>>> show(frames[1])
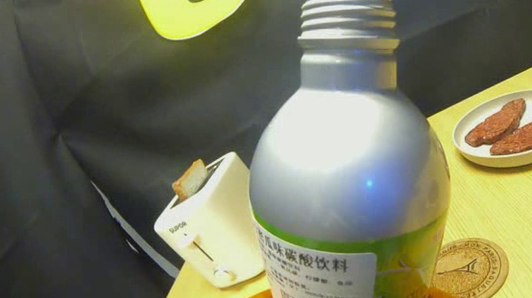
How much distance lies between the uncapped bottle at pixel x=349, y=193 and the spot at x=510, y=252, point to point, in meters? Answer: 0.264
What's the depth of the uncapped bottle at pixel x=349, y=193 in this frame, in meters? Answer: 0.073
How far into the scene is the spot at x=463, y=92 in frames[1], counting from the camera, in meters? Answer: 0.576
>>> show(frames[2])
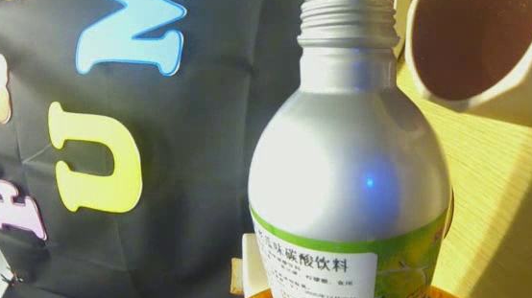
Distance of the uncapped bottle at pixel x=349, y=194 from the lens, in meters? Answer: 0.070
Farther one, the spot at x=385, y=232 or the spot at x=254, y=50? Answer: spot at x=254, y=50
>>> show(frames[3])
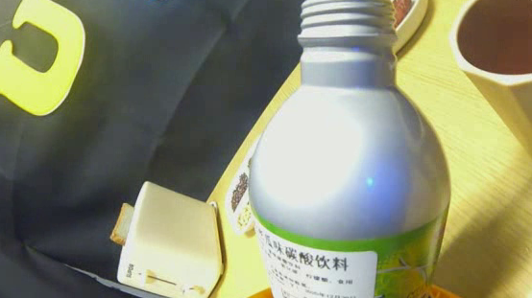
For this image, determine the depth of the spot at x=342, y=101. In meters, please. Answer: 0.078
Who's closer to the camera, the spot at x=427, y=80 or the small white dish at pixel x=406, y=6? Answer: spot at x=427, y=80
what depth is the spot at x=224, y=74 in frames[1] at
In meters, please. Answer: 0.642
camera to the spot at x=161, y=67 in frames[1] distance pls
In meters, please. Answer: 0.654
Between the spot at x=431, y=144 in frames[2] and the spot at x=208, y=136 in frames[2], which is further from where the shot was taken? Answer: spot at x=208, y=136 in frames[2]
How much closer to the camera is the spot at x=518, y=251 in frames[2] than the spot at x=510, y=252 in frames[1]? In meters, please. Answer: 0.060
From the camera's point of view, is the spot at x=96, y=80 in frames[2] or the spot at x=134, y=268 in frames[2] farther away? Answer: spot at x=134, y=268 in frames[2]
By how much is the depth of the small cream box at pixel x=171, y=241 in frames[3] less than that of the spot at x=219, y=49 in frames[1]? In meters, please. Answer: 0.222
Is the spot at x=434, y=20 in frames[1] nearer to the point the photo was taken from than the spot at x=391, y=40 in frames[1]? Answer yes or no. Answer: No
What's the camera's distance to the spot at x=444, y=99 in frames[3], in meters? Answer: 0.244
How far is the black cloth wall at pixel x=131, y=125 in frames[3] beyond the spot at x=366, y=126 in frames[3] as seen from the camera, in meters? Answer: 0.556
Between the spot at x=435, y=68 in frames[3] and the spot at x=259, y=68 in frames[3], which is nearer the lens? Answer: spot at x=435, y=68 in frames[3]
